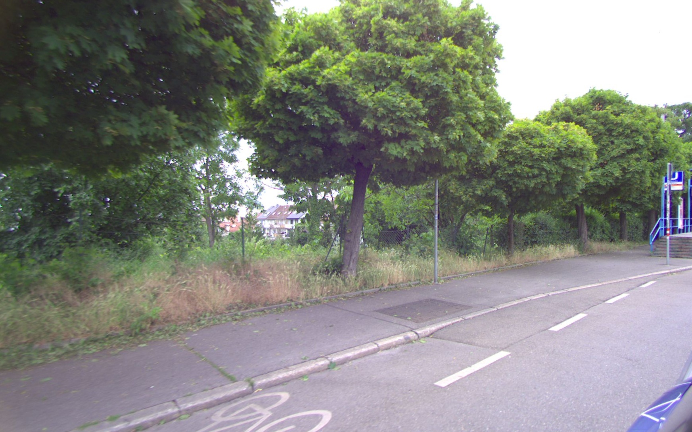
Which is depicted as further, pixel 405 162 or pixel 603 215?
pixel 603 215

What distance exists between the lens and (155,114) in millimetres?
4245

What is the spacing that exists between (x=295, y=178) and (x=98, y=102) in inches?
196

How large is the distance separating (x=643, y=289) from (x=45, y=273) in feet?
39.6

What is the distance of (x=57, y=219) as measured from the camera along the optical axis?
11.7 m

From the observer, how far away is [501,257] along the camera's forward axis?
13189 mm

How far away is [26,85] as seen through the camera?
368 centimetres

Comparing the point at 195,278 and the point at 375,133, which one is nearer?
the point at 195,278

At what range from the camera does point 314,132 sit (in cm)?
681

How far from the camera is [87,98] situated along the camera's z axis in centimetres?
460

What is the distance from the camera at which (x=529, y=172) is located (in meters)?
11.5

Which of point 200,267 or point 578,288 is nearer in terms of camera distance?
point 200,267

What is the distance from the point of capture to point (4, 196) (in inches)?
415

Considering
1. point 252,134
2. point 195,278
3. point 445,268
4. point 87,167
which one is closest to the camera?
point 87,167

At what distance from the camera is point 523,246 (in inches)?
607

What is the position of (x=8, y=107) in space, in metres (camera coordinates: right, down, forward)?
(-3.12, -0.97, 3.59)

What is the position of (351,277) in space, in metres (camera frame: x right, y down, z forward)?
(0.11, 1.26, 8.32)

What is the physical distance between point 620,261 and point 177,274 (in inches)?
599

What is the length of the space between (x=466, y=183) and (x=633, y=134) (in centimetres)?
920

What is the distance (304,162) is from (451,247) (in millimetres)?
7308

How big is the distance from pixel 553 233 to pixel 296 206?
590 inches

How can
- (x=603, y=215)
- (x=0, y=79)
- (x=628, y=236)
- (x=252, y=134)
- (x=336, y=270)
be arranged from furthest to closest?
(x=628, y=236) → (x=603, y=215) → (x=336, y=270) → (x=252, y=134) → (x=0, y=79)

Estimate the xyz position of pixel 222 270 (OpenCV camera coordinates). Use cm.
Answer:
(-233, 99, 740)
